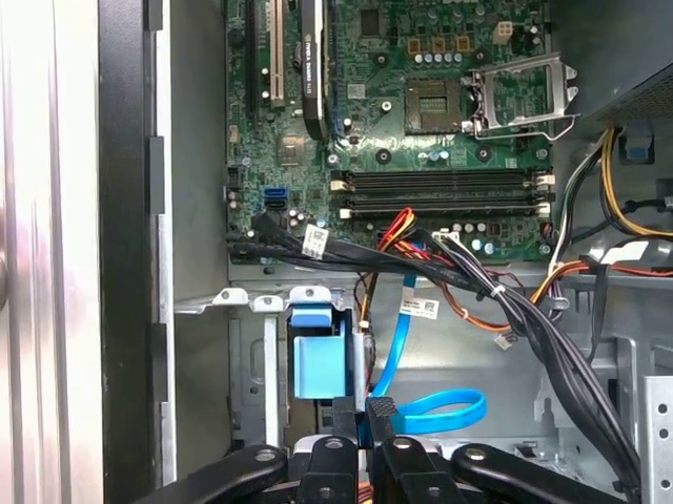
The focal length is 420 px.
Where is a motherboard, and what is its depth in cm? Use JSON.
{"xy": [363, 116], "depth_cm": 31.8}
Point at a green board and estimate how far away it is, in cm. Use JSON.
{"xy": [376, 44], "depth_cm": 31.9}
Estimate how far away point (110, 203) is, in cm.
16.3
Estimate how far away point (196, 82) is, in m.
0.261
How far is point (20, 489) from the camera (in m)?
0.345
